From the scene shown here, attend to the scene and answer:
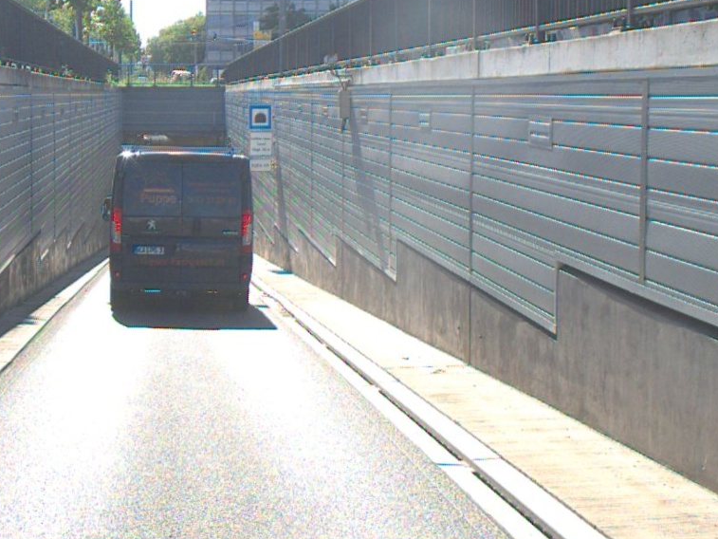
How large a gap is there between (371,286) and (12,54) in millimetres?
6419

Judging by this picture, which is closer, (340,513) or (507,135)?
(340,513)

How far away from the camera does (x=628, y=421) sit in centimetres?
981

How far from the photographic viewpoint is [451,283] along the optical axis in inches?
607

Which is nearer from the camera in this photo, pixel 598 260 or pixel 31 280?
pixel 598 260

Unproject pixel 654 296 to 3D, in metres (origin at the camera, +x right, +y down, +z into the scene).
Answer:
(1.70, 0.14, 9.10)

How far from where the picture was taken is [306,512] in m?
7.75

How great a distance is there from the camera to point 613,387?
1001 cm

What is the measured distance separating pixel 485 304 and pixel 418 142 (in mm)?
3711

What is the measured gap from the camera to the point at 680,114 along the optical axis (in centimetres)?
860

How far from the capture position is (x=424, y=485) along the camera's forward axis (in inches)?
335

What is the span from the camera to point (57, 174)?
1132 inches

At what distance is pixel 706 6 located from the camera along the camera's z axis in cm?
879

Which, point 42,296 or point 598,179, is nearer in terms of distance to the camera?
point 598,179

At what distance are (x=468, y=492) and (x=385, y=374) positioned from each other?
5534mm

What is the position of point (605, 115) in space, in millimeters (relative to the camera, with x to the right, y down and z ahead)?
(1577, -950, 10031)

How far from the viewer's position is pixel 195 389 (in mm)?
12597

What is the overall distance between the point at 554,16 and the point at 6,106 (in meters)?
9.26

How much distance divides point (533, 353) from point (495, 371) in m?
1.32

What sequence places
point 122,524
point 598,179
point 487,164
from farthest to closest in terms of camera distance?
point 487,164, point 598,179, point 122,524

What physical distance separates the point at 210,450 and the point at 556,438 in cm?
225

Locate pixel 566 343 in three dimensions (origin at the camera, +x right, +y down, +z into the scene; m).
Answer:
(1.45, 0.49, 11.03)

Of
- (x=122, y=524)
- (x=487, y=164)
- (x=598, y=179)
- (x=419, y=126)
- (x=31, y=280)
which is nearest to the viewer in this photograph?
(x=122, y=524)
